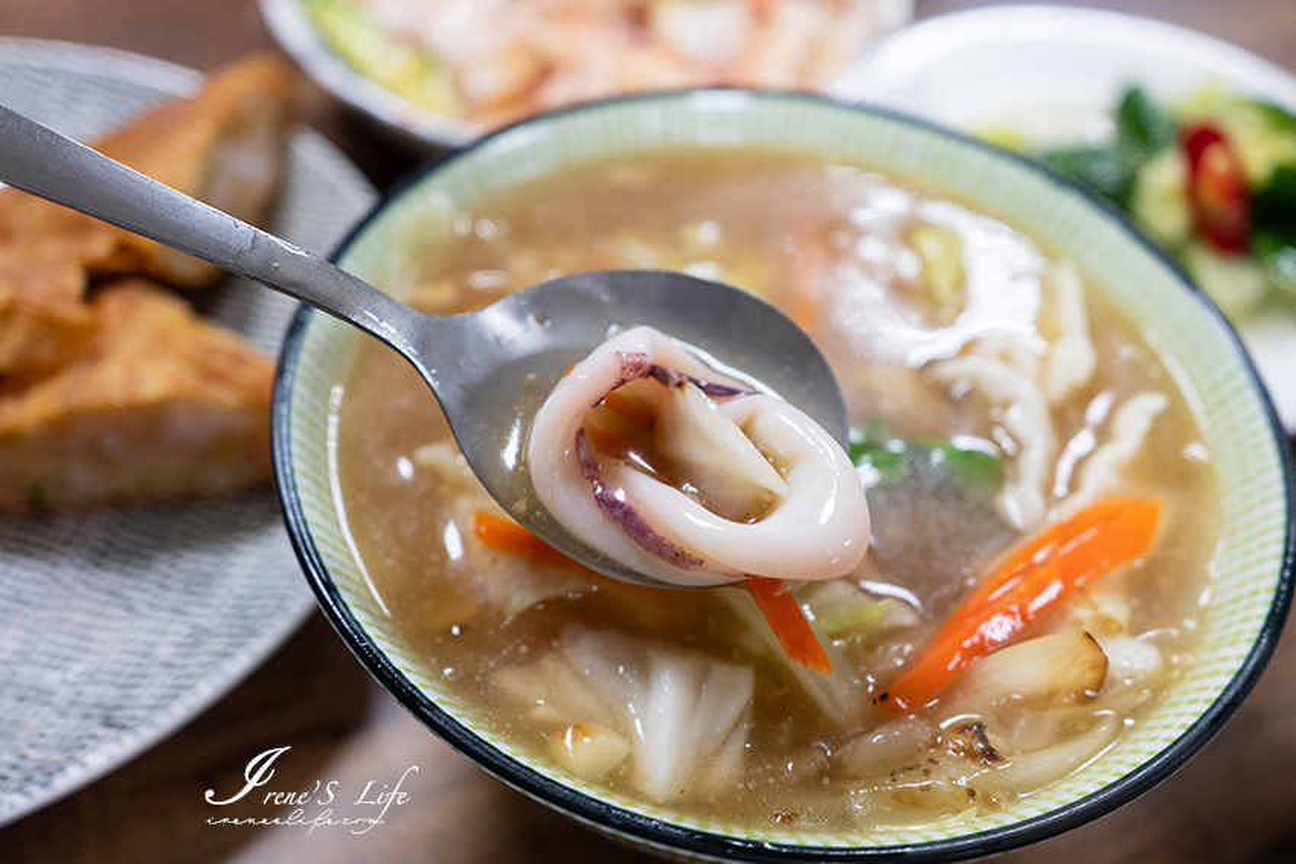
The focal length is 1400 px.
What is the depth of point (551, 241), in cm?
23.7
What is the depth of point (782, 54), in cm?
34.6
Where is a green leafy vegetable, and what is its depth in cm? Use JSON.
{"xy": [923, 456], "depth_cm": 21.1}
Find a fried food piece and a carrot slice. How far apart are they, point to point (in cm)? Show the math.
Fried food piece: at (206, 160), depth ≈ 27.7 cm
Carrot slice: at (1026, 592), depth ≈ 19.5 cm
Gap in the image plane ≈ 15.9 cm
Depth gap = 27.7 - 19.5 = 8.2 cm
Distance = √(gap in the image plane² + depth gap²) = √(15.9² + 8.2²) = 17.9 cm
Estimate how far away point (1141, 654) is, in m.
0.194
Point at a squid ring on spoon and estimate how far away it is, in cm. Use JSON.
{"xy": [692, 471], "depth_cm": 18.5}
